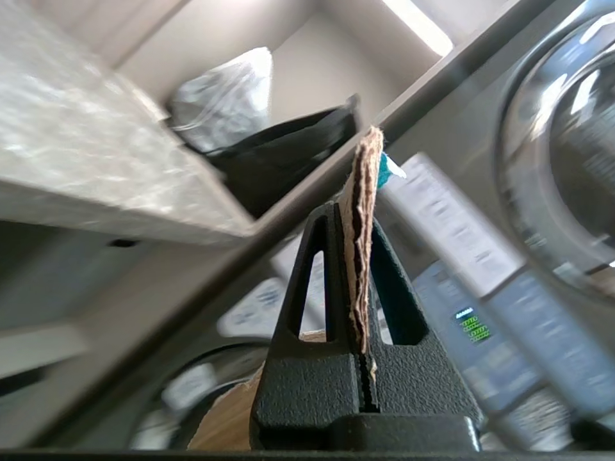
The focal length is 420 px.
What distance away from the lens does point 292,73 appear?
3.625ft

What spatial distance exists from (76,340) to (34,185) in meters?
0.670

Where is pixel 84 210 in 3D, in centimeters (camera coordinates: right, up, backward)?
(-20.9, 1.9, -38.6)

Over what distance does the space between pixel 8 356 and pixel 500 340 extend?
84.4 centimetres

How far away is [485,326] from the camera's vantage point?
0.698m

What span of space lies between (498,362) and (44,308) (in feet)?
2.622

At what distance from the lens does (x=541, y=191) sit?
2.320 feet

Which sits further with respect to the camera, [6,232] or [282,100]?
[282,100]

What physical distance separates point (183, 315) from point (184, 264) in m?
0.111

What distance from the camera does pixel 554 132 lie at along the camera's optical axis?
0.712 meters

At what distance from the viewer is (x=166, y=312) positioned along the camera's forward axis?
85.4cm

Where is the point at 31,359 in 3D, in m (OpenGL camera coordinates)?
(-0.505, -0.236, -0.747)

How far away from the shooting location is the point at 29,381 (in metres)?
0.865

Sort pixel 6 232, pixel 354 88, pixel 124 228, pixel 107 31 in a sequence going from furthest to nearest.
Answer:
1. pixel 354 88
2. pixel 107 31
3. pixel 6 232
4. pixel 124 228

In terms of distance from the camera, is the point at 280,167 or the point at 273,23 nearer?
the point at 280,167

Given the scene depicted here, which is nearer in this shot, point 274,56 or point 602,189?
point 602,189

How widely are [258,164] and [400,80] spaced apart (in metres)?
0.404

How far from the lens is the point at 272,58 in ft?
3.707

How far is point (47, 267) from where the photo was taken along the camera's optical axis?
0.648 m

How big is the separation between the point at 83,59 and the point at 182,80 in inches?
11.06

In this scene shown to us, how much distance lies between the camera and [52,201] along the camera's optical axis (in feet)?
1.129

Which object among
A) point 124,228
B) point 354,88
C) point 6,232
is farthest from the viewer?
point 354,88

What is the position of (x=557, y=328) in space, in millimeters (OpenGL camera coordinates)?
(410, -160, -678)
